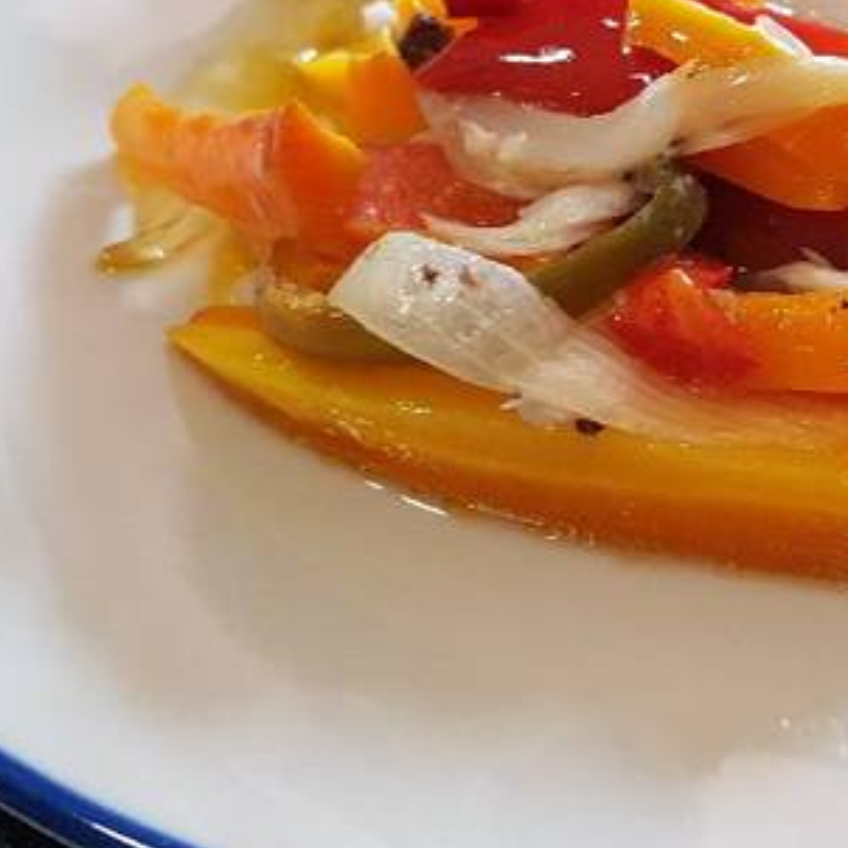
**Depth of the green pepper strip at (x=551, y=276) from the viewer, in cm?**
~29.8 cm

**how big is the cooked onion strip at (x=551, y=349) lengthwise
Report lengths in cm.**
~5.3 cm

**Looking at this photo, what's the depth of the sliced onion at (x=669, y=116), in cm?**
~30.1 cm

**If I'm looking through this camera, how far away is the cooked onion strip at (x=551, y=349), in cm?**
~29.4 cm

